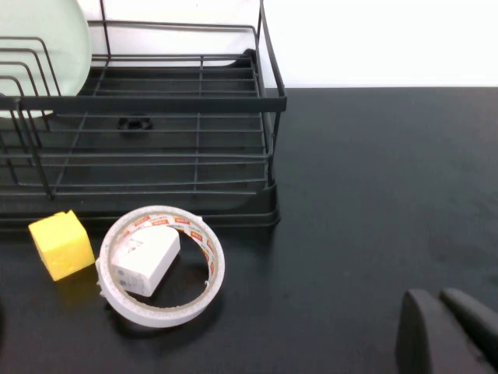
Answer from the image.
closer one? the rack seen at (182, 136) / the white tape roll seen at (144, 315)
The white tape roll
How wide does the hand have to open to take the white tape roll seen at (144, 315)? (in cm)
About 9.6 centimetres
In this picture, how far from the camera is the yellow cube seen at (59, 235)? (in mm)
About 386 millimetres
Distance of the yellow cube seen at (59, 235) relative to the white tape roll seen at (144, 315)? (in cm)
About 10.6 centimetres
